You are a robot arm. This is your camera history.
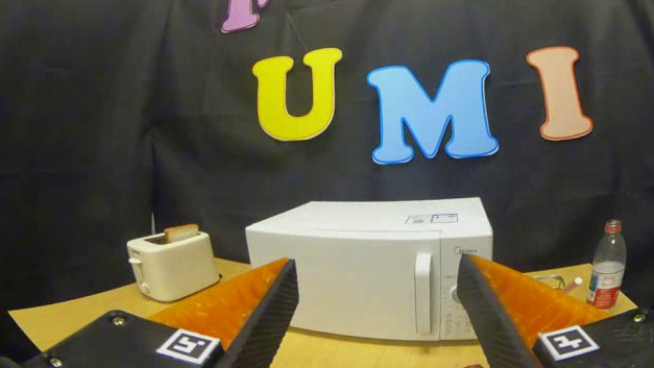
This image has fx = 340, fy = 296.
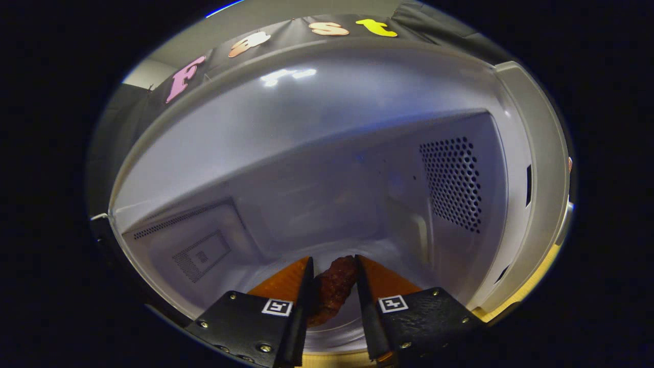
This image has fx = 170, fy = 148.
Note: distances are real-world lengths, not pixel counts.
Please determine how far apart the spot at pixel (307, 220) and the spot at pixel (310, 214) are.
approx 0.5 inches
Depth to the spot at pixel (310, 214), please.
Looks like 11.0 inches.
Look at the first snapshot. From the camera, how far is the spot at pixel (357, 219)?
Around 23.0 inches.
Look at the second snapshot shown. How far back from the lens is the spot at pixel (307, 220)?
About 11.0 inches.
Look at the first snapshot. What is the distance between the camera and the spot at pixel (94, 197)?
Estimated at 37.9 inches.
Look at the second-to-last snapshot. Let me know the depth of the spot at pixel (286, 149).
It's 39.0 inches away.
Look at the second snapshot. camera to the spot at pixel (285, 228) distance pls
Maybe 11.1 inches.
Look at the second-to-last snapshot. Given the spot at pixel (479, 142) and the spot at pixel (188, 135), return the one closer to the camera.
The spot at pixel (479, 142), by the look of it.
